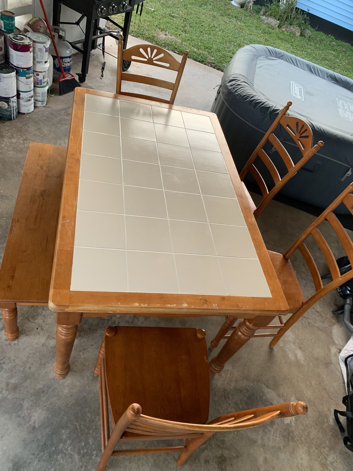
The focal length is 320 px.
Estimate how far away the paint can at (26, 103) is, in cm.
284.0
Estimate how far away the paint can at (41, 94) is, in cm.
299.4
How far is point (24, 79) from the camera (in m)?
2.676
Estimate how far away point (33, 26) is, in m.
2.883
